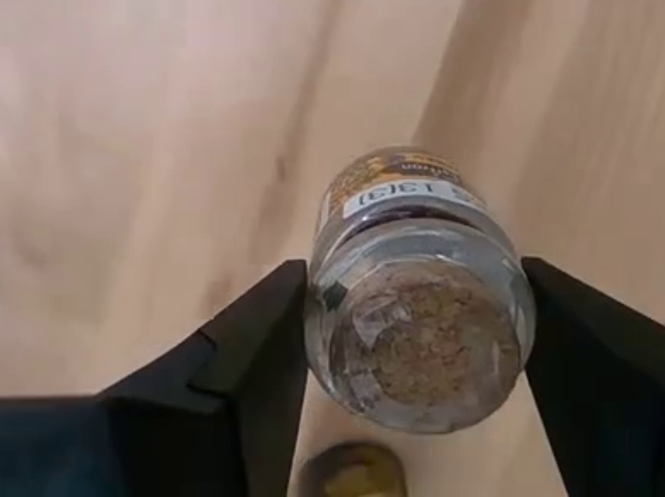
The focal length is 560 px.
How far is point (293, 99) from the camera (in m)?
0.206
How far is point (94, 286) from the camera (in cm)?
21.5
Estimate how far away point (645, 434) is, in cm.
6.2
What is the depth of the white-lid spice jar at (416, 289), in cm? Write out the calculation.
Actual size ≈ 3.7 cm
Edge pixels: (310, 281), (531, 299)
Size in the image = sqrt((531 - 310)^2 + (299 - 281)^2) = 222 px
Depth = focal length * actual size / size in the image = 560 * 3.7 / 222 = 9.3 cm
